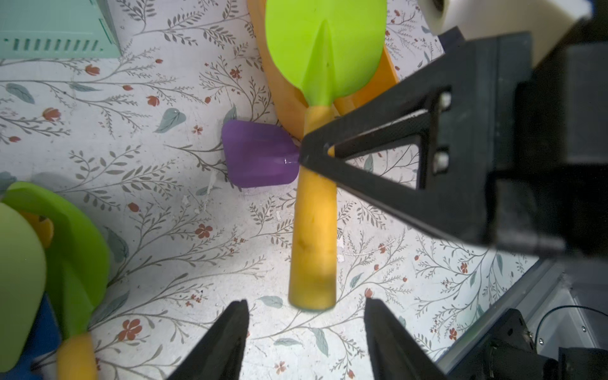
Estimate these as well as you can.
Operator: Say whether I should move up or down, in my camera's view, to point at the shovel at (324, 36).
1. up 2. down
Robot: 1
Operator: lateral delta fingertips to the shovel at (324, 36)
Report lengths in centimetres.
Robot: 1.2 cm right
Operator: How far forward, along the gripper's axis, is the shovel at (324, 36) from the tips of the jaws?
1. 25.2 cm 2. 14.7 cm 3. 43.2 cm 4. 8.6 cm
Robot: 4
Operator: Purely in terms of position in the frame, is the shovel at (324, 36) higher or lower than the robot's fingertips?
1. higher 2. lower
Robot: 1
